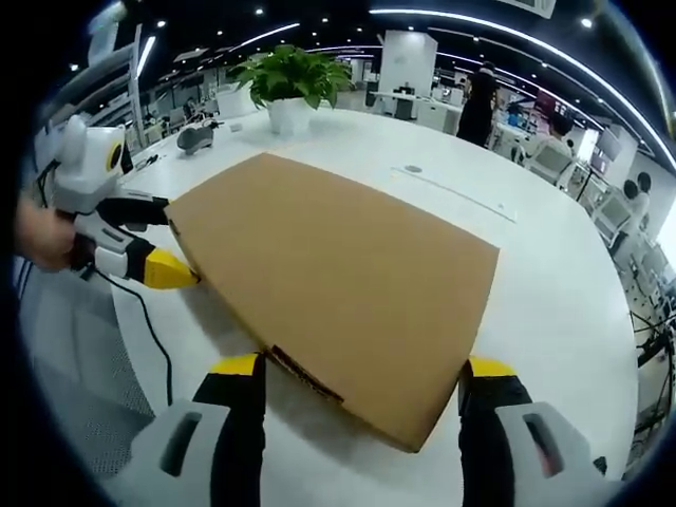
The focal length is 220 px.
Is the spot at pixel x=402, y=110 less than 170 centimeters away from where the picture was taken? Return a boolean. False
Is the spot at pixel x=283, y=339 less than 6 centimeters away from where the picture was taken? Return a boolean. False
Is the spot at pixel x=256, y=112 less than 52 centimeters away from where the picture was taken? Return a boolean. False
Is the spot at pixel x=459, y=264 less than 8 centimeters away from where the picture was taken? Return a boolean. False
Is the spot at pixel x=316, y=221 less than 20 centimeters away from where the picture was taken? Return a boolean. True
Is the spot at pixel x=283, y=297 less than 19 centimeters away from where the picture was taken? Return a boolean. True
